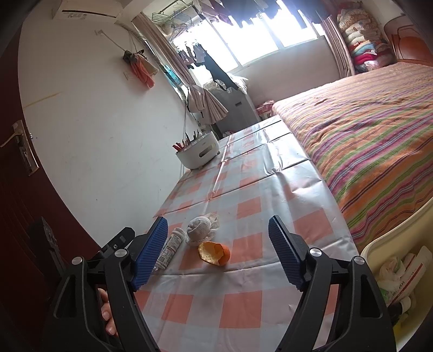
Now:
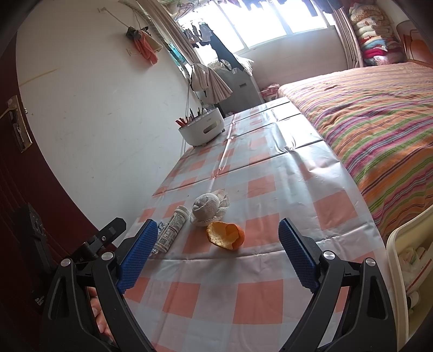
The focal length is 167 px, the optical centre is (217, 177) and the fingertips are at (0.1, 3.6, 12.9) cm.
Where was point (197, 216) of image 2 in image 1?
[191, 237]
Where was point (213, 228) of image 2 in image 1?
[203, 247]
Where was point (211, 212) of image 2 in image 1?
[203, 233]
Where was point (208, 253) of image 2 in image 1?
[201, 269]
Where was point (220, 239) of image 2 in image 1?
[210, 257]
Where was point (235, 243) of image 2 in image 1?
[220, 260]
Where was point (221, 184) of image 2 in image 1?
[214, 207]
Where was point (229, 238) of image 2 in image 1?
[217, 255]
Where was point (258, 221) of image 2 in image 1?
[244, 240]
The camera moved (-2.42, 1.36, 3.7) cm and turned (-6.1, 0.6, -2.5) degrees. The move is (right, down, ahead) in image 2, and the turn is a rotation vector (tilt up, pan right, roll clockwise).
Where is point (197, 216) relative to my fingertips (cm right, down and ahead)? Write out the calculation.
Match in image 1: (191, 237)
Lens distortion: small
Without the rotation = (191, 237) rotated by (6.1, -0.6, 2.5) degrees = (188, 217)
Shift in x = 188 − 197 = -9 px, too small to triangulate
Depth by eye ≈ 29.1 cm
Right of the camera ≈ -3.6 cm
Down from the camera ≈ 6.9 cm
From the fingertips = (right, down, depth) − fingertips = (-3.6, 6.9, 29.1) − (0.1, 3.6, 12.9) = (-3.7, 3.3, 16.2) cm
Between the fingers? no
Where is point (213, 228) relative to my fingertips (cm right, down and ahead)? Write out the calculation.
Match in image 1: (203, 247)
Lens distortion: small
Without the rotation = (203, 247) rotated by (6.1, -0.6, 2.5) degrees = (199, 226)
Shift in x = 199 − 213 = -14 px
Pixels from centre = 199 − 217 = -18 px
Depth = (focal length × move right − pixels from centre × move ahead) / shift = (167 × (-2.42) − (-18) × 3.7) / (-14) = (-404.14 − (-66.6)) / (-14) = -337.54 / (-14) = 24.1 cm
Right of the camera ≈ -0.7 cm
Down from the camera ≈ 7.7 cm
From the fingertips = (right, down, depth) − fingertips = (-0.7, 7.7, 24.1) − (0.1, 3.6, 12.9) = (-0.8, 4.1, 11.2) cm
Between the fingers? no
